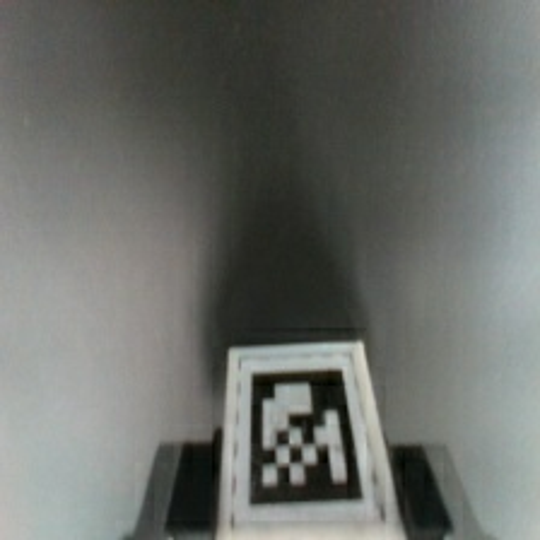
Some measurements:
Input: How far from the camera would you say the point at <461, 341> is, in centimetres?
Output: 9.0 centimetres, roughly.
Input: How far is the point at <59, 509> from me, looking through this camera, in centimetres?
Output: That's 10.2 centimetres.
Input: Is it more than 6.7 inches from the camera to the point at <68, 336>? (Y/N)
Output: N
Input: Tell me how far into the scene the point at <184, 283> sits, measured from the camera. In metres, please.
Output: Approximately 0.083 metres.
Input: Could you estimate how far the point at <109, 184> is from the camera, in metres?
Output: The point at <109, 184> sits about 0.076 metres away.
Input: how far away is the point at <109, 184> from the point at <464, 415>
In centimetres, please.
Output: About 8.9 centimetres apart.
